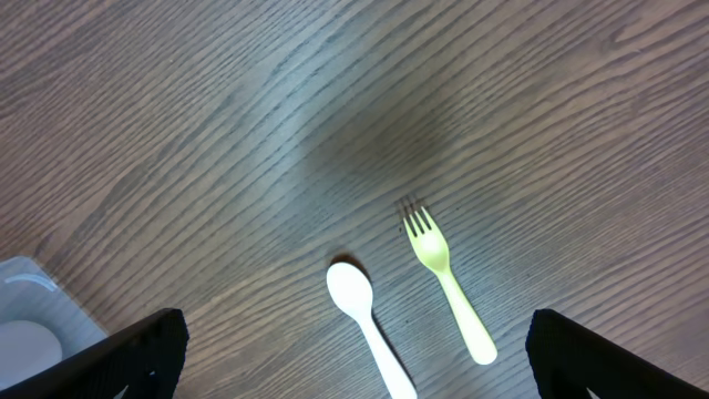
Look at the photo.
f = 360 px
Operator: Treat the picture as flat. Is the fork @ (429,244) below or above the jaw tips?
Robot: The fork @ (429,244) appears above the jaw tips in the picture.
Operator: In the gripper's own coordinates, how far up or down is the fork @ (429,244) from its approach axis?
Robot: Move 7.8 centimeters down.
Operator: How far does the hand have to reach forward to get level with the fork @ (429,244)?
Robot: 16.9 centimeters forward.
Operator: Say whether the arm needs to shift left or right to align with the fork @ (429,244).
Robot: The fork @ (429,244)? right.
